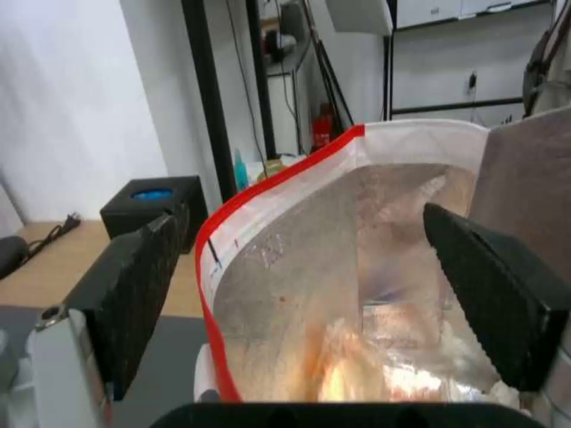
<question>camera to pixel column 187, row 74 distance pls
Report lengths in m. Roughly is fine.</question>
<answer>0.81</answer>
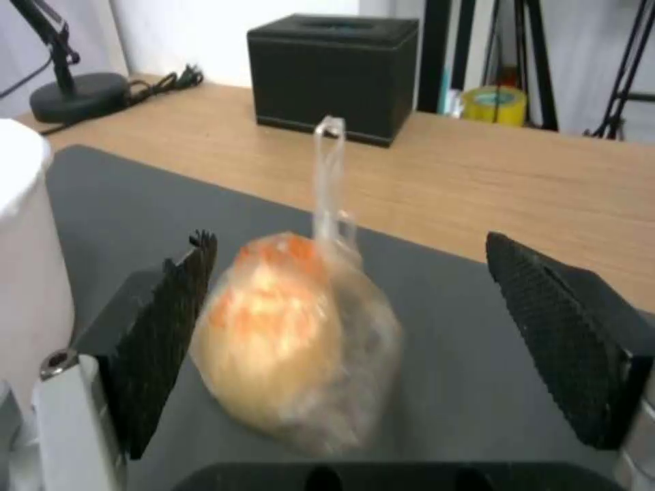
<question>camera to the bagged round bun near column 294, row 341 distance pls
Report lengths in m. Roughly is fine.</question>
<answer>0.15</answer>
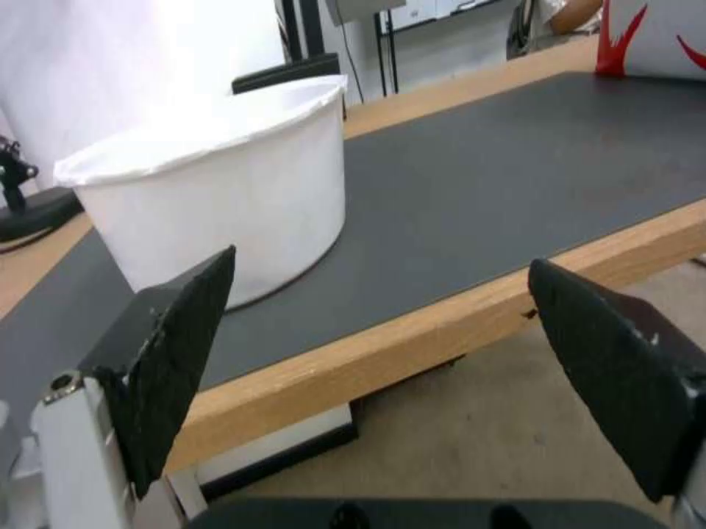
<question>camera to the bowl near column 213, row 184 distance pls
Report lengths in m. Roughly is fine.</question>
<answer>0.22</answer>
